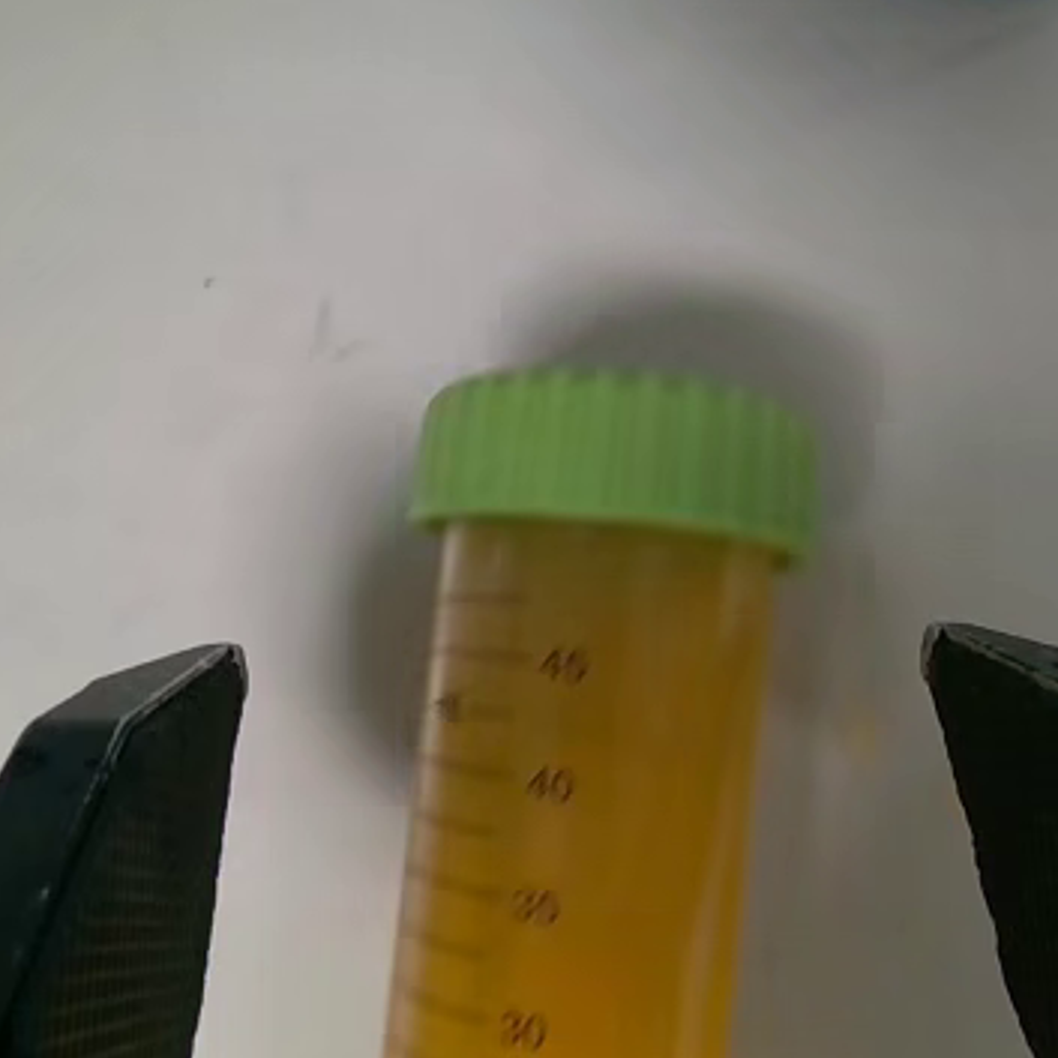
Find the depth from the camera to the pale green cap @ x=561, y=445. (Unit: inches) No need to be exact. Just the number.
4

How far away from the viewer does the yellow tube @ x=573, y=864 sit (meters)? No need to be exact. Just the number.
0.10

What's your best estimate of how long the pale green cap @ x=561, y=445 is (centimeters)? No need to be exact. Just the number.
4

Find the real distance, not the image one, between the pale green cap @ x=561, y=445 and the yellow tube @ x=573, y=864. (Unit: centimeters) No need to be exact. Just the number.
3

